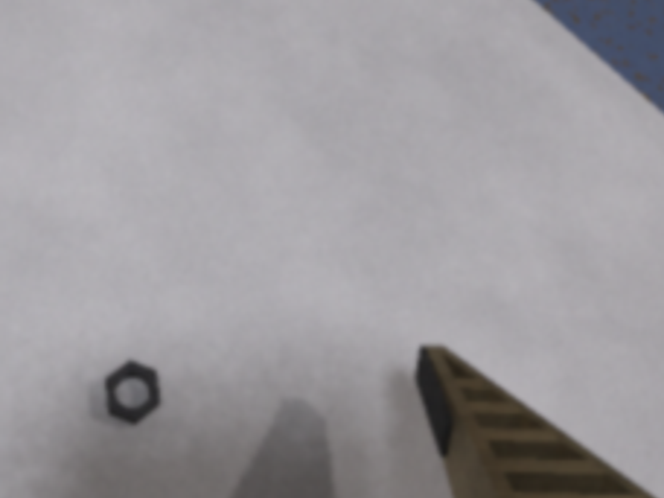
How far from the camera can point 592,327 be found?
16.5cm

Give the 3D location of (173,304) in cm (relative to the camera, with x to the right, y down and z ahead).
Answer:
(-3.4, 1.1, 13.4)

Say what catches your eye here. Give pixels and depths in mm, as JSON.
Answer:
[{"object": "nut", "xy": [132, 374], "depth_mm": 123}]

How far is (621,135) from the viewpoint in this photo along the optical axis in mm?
199

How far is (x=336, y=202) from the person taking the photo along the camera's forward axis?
0.519ft

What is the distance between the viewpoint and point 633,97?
20.9 centimetres

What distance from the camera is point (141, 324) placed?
0.130 m

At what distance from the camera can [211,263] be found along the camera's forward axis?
5.55 inches

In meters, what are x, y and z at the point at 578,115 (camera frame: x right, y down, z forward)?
(0.069, -0.040, 0.198)

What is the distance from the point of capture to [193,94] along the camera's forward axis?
159mm

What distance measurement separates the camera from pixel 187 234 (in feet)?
0.467
